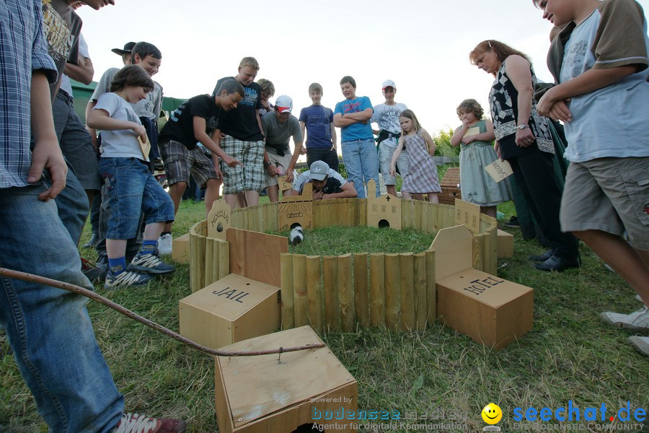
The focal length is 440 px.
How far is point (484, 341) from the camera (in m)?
1.923
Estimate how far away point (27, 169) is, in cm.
133.1
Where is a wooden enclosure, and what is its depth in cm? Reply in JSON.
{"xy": [346, 274], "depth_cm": 203.1}
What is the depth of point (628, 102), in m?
1.837
